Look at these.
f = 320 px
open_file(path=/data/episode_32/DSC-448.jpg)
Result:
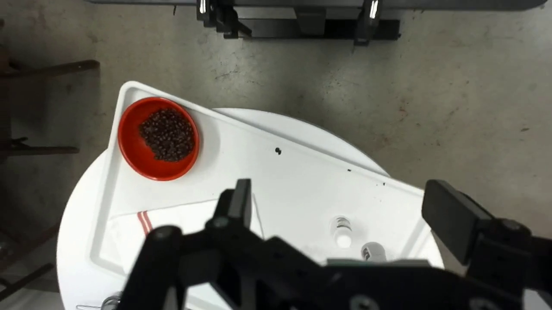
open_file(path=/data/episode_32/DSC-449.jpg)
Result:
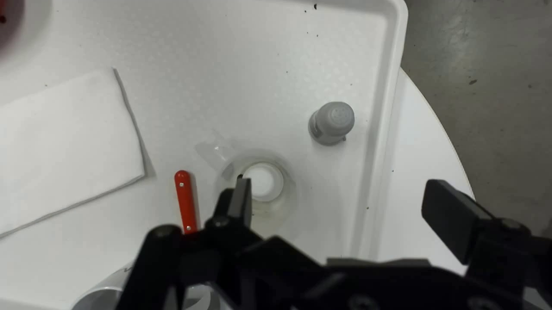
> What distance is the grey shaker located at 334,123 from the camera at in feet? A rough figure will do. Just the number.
1
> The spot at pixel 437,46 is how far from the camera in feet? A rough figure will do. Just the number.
4
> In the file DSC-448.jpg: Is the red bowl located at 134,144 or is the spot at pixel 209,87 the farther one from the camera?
spot at pixel 209,87
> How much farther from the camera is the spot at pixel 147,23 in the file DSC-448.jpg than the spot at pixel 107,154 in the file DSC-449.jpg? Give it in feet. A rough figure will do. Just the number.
3
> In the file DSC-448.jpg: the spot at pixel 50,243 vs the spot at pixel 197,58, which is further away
spot at pixel 50,243
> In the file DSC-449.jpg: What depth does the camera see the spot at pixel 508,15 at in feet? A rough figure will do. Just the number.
4
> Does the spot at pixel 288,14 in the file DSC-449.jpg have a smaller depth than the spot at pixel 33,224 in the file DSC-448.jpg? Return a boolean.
True
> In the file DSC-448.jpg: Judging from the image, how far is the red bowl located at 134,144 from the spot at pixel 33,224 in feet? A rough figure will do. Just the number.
5
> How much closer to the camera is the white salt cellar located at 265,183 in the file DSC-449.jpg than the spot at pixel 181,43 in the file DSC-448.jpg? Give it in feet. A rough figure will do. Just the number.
3
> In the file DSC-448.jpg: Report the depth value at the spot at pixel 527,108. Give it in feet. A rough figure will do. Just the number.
4
